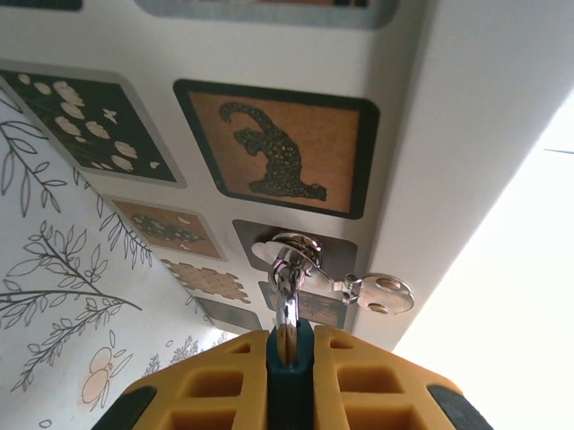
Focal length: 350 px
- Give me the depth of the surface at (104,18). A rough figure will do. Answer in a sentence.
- The camera is 44 mm from the surface at (104,18).
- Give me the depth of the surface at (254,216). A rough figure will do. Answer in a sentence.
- The camera is 76 mm from the surface at (254,216).
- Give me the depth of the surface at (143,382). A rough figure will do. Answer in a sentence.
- The camera is 66 mm from the surface at (143,382).
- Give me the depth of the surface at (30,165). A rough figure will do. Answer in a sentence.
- The camera is 71 mm from the surface at (30,165).
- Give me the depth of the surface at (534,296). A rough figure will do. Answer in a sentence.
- The camera is 730 mm from the surface at (534,296).
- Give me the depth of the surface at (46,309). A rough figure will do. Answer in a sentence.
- The camera is 82 mm from the surface at (46,309).
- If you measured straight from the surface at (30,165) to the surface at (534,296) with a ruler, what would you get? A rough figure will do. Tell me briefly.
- Approximately 894 mm.
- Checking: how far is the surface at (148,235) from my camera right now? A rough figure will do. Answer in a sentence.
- The surface at (148,235) sits about 105 mm away.
